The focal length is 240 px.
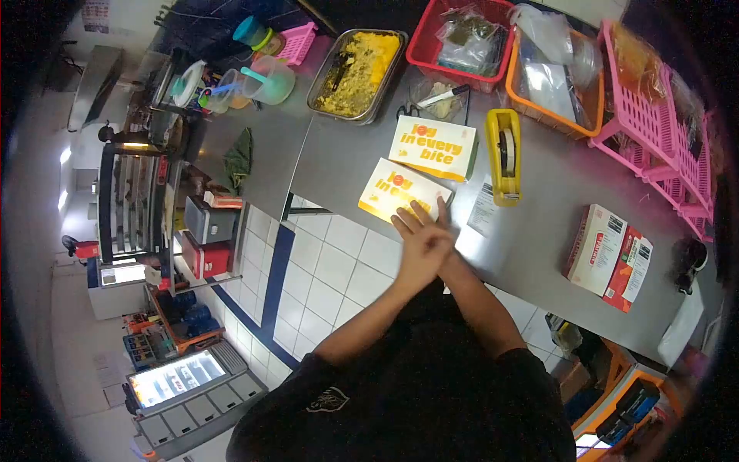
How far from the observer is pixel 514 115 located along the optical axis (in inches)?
14.13

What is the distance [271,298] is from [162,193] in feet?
4.39

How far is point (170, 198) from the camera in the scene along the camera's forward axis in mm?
1260

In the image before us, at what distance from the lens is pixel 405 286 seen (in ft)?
1.20

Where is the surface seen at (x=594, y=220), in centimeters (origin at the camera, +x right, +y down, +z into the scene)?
(46.1, -2.0, 32.4)

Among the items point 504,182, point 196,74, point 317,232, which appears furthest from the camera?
point 317,232

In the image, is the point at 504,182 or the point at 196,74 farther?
the point at 196,74

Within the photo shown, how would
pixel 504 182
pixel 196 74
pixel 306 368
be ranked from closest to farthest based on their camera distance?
pixel 306 368
pixel 504 182
pixel 196 74

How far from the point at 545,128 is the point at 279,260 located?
194.9 centimetres

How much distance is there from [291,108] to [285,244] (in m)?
1.28

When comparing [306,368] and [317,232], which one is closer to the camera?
[306,368]

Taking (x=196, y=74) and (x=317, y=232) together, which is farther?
(x=317, y=232)

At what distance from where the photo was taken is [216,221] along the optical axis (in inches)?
70.59

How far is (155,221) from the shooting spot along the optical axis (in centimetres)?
125.6

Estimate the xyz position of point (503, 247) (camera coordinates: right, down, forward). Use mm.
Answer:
(292, 39, 462)

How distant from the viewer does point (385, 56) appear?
47.4cm

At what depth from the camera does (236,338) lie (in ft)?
7.80

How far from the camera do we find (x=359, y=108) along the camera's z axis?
564 mm

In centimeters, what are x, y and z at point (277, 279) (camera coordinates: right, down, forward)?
(-81.7, 43.5, 193.6)

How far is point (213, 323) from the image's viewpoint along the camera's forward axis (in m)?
2.63

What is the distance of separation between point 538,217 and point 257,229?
2010 mm

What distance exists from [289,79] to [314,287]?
1.46 metres

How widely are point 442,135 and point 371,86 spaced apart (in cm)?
26.5
